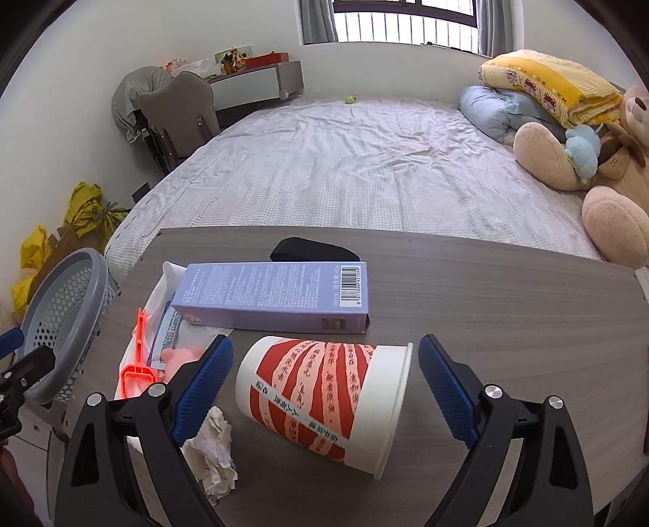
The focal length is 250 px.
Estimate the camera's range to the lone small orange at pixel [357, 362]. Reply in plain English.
This photo doesn't show any lone small orange.
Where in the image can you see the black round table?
I can't spot any black round table.
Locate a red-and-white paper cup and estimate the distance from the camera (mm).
[325, 397], 94 mm
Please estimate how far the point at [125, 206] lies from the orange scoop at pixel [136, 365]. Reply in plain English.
~1615 mm
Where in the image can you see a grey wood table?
[507, 308]
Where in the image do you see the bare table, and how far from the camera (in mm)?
I can't spot any bare table.
